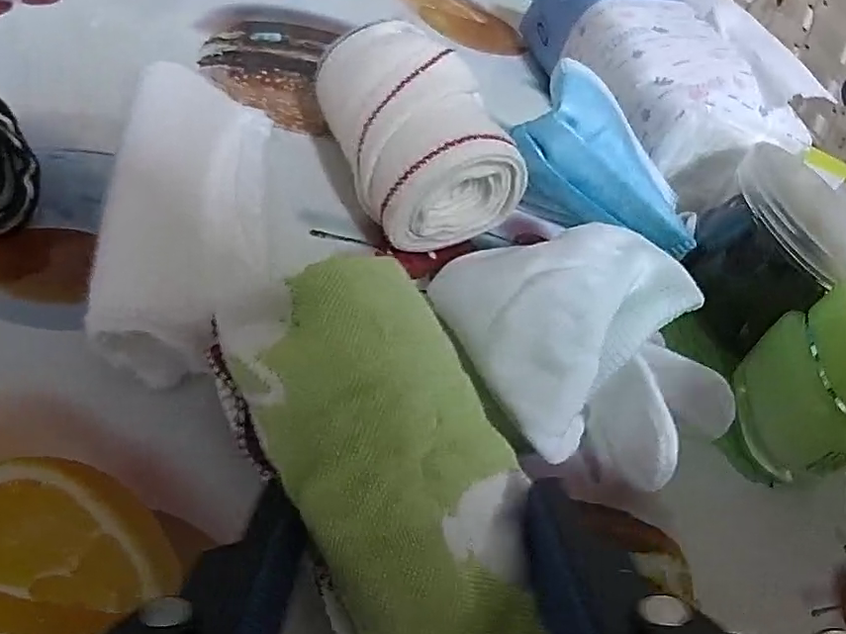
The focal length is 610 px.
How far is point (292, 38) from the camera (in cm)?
23.8
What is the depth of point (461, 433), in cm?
10.7
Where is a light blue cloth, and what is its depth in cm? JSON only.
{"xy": [589, 171], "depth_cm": 18.0}
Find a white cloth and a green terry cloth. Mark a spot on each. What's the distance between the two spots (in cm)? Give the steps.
White cloth: at (435, 171), depth ≈ 15.4 cm
Green terry cloth: at (374, 430), depth ≈ 10.4 cm
Gap across the image ≈ 6.0 cm
Depth gap = 15.4 − 10.4 = 5.0 cm
Straight-line distance = √(gap across the image² + depth gap²) = √(6.0² + 5.0²) = 7.8 cm
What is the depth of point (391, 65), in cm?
16.8
